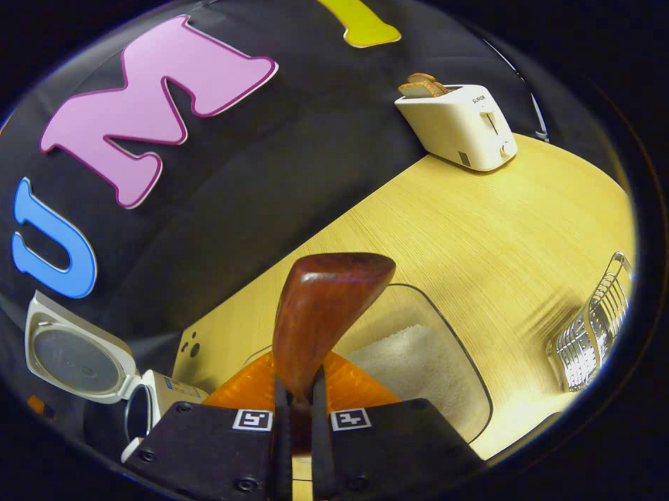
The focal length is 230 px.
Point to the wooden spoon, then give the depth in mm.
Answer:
[326, 305], 76 mm

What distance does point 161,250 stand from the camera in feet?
1.178

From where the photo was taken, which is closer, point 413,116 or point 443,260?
point 443,260

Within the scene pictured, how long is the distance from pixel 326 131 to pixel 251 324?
0.468 m

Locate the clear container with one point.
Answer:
[460,376]

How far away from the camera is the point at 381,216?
16.90 inches

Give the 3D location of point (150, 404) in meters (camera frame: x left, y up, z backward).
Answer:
(0.221, -0.230, -0.146)

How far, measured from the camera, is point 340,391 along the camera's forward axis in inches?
3.44

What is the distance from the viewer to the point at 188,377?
42.9cm

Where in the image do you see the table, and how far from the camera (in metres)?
(474, 228), 0.278 metres

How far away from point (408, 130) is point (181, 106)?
44.2 cm

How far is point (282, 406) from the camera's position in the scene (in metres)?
0.073

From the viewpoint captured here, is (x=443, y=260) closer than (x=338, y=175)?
Yes

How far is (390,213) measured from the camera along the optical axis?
420 millimetres

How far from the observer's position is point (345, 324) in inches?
3.20

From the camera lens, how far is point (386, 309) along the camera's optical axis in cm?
28.6

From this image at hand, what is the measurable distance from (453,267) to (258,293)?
0.426m

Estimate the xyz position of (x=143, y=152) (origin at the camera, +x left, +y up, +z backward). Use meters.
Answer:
(0.282, 0.179, -0.221)

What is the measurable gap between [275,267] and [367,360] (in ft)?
1.226

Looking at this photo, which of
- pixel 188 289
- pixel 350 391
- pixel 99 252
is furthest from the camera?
pixel 188 289
